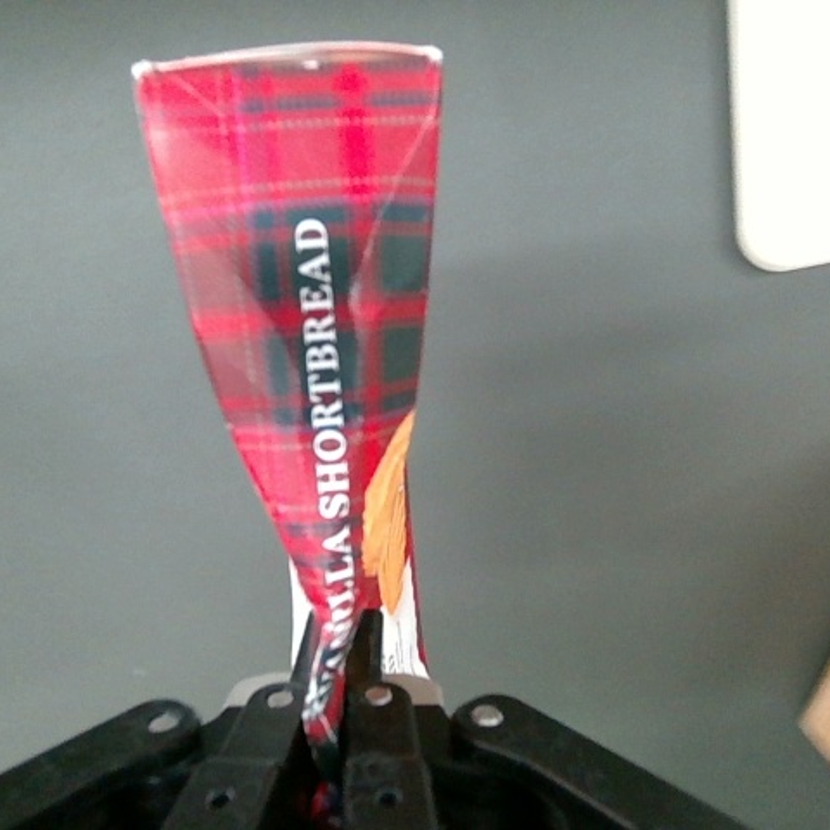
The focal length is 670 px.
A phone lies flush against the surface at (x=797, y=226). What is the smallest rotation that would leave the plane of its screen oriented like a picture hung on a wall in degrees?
89 deg

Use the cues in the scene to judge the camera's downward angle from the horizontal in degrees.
73 deg

